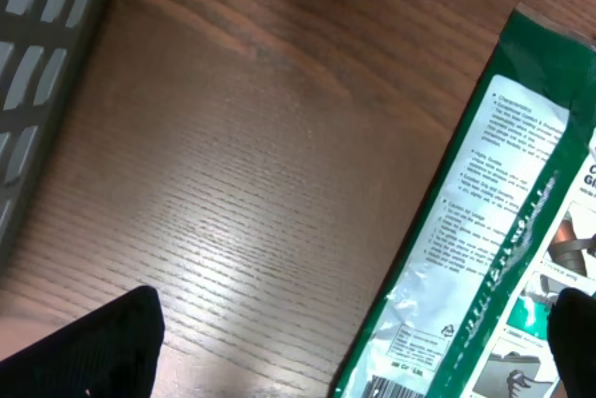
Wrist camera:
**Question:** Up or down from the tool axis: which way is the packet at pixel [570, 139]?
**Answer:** down

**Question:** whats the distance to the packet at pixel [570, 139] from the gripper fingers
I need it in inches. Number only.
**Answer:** 8.3

